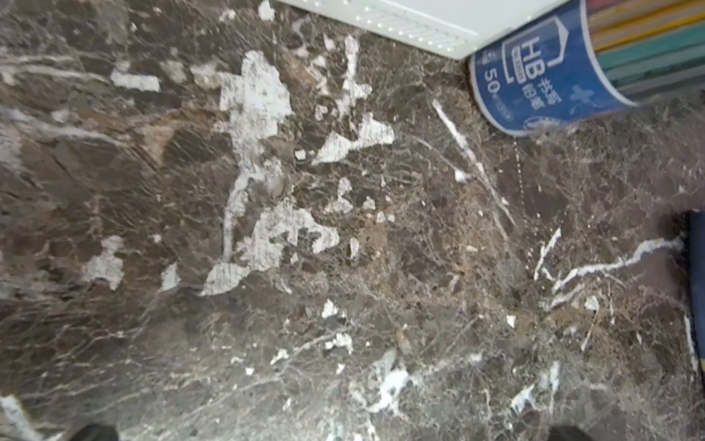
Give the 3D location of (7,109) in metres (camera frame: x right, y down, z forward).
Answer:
(-0.127, -0.038, 0.158)

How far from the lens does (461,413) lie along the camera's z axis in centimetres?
24.8

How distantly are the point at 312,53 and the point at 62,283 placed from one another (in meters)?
0.142

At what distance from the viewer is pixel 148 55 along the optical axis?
0.596ft

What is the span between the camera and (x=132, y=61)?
0.179m

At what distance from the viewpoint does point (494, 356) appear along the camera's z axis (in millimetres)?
262

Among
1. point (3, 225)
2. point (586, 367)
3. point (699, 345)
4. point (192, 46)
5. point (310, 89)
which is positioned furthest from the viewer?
point (699, 345)

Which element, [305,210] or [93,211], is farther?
[305,210]

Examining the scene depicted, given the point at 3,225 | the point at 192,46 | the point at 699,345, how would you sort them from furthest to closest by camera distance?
1. the point at 699,345
2. the point at 192,46
3. the point at 3,225

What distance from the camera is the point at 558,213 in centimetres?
29.6

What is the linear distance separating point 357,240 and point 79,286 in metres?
0.120

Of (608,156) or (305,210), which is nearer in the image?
(305,210)

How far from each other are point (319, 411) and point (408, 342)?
0.055 metres

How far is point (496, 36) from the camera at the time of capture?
23.3 cm

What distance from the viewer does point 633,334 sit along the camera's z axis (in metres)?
0.323

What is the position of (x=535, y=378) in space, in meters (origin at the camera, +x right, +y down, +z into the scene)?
(0.106, 0.086, 0.275)

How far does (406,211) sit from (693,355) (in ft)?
0.895

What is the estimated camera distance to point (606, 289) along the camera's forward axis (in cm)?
31.3

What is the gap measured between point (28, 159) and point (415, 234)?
0.574 feet

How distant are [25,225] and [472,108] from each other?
22.6cm

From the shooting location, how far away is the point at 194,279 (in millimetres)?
187

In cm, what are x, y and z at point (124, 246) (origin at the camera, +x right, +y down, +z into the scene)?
(-9.0, 0.9, 17.5)

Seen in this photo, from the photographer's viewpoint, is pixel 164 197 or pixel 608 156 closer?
pixel 164 197
